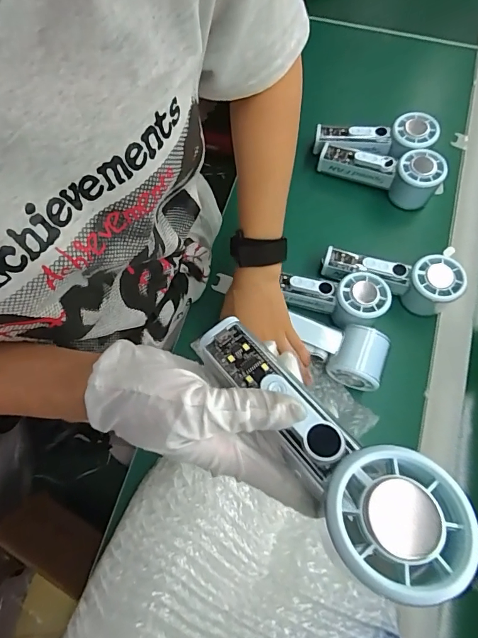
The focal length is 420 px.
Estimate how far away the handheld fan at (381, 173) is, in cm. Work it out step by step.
Opposite edges: (317, 171), (445, 180)
True size ~ 17.1 cm
Size in the image = sqrt((445 - 317)**2 + (180 - 171)**2) = 128 px
Distance from the camera = focal length * true size / size in the image = 420 * 17.1 / 128 = 56.1 cm
